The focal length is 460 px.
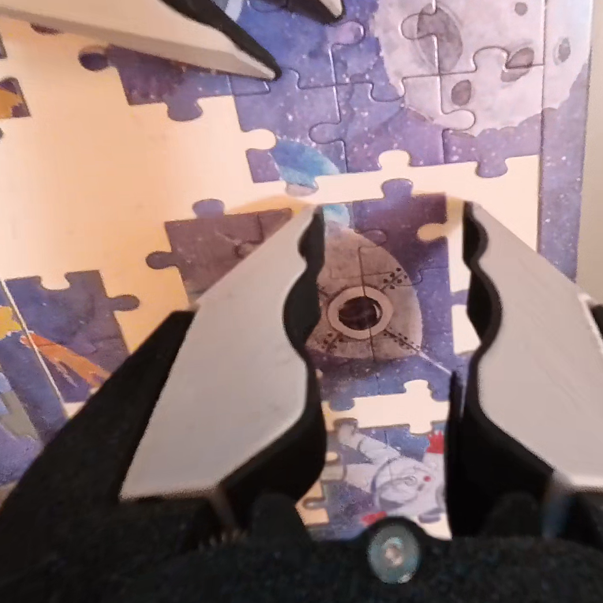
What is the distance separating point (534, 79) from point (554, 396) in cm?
10.3

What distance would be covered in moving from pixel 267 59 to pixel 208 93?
25 mm

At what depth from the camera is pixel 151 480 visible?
7.1cm

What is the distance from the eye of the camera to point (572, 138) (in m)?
0.129

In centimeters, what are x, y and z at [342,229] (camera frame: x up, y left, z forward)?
(2.5, -1.6, 15.7)

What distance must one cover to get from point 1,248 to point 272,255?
116 mm

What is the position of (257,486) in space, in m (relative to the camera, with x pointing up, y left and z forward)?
(-0.025, 0.005, 0.071)

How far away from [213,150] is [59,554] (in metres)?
0.117

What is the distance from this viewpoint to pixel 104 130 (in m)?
0.155

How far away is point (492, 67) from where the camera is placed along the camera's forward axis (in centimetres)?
12.4

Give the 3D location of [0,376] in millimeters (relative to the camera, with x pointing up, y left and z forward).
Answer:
(-26, 109, 210)

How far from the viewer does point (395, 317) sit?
171 mm

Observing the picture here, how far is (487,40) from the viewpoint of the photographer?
0.396ft

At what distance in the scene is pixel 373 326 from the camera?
0.174 m

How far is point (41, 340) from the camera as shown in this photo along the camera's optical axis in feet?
0.651

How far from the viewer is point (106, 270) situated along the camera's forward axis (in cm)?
18.1
